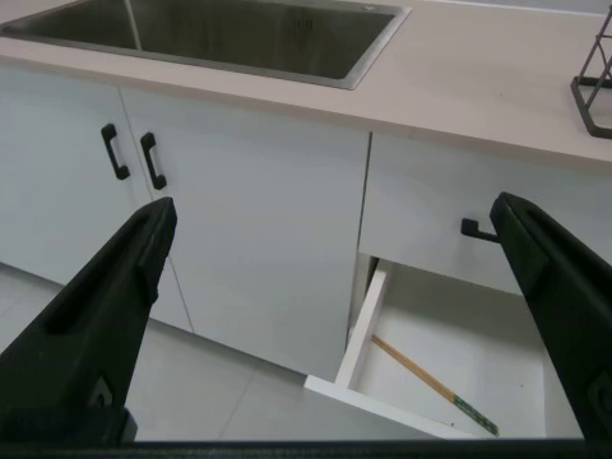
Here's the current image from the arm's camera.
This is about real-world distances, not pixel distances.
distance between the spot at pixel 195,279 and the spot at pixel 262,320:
16.1 cm
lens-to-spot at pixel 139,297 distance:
10.6 cm
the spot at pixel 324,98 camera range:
53.0 cm
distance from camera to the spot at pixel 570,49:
69.4 cm
